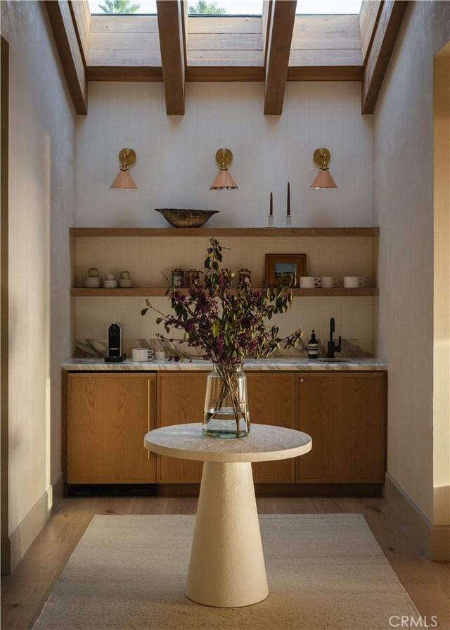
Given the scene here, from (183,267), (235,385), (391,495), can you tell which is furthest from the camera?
(183,267)

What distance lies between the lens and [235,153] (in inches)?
218

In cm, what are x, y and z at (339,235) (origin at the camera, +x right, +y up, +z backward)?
(85, 59, -530)

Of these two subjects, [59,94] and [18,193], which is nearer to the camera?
[18,193]

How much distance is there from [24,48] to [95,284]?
193 cm

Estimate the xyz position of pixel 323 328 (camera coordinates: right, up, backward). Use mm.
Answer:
(764, -103, -5512)

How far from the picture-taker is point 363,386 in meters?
4.90

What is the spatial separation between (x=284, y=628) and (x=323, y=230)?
310 cm

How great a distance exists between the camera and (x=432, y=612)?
3.05 metres

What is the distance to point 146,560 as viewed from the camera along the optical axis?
362 centimetres

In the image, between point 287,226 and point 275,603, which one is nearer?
point 275,603

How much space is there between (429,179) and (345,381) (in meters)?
1.63

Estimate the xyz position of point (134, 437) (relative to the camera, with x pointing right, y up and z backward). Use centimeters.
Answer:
(-62, -84, -490)

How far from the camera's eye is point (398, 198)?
460cm

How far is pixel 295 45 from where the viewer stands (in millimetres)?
5301

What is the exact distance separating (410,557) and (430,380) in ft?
3.03

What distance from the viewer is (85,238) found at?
5.51 metres

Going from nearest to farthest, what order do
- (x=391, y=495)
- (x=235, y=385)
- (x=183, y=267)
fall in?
(x=235, y=385) → (x=391, y=495) → (x=183, y=267)

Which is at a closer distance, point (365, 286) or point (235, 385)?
point (235, 385)

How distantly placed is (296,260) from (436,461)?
219 centimetres

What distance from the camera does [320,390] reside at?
4.91 metres

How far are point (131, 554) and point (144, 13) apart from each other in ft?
12.5

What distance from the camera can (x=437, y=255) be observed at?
369 cm
